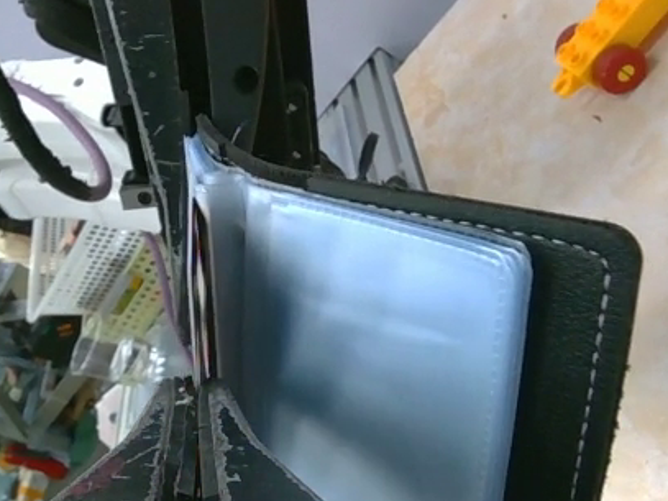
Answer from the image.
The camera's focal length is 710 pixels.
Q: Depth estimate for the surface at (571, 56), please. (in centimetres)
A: ~47 centimetres.
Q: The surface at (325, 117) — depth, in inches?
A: ~32 inches.
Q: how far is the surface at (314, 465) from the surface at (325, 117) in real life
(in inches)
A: ~28 inches.
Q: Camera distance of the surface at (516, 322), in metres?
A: ~0.11 metres.
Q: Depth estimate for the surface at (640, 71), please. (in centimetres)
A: ~46 centimetres.
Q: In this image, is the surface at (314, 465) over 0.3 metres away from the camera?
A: Nope.
